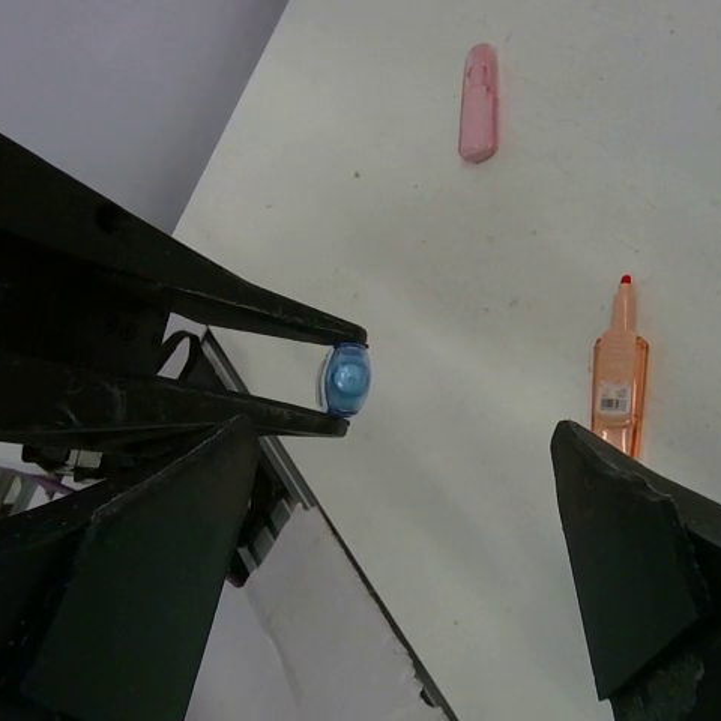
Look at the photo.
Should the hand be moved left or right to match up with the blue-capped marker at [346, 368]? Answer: left
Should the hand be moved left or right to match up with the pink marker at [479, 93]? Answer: right
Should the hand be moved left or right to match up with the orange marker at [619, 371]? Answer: right
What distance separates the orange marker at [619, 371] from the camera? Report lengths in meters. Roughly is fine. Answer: 0.29
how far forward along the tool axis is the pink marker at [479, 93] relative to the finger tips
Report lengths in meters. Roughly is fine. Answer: 0.31
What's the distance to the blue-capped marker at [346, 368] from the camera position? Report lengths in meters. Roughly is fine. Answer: 0.17
